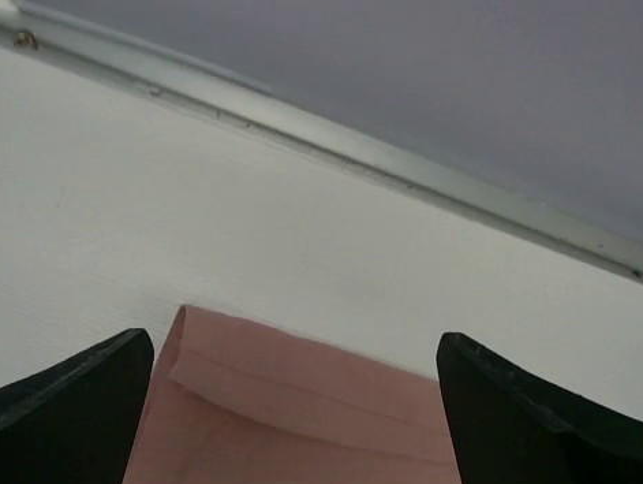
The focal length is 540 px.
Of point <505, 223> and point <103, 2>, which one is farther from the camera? point <505, 223>
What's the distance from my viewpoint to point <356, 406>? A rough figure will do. 0.31 m
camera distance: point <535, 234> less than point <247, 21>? no
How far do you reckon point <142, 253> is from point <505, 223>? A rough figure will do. 0.24 m
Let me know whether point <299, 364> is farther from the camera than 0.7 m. no
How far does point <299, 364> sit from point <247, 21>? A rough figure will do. 0.19 m
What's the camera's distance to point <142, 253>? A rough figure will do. 0.31 m
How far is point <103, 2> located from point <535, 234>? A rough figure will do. 0.31 m
